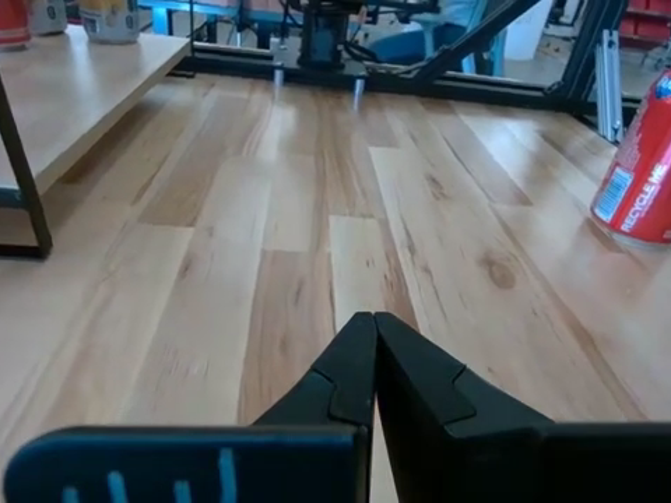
**Question:** distance from camera to the spot at x=425, y=372?
(A) 4 in (B) 3 in
**Answer:** (B)

**Question:** What's the camera depth reading for the spot at x=322, y=288?
(A) 10 in (B) 6 in
**Answer:** (A)

**Question:** Which is nearer in depth, the spot at x=660, y=285 or the spot at x=292, y=277?
(A) the spot at x=660, y=285 (B) the spot at x=292, y=277
**Answer:** (B)

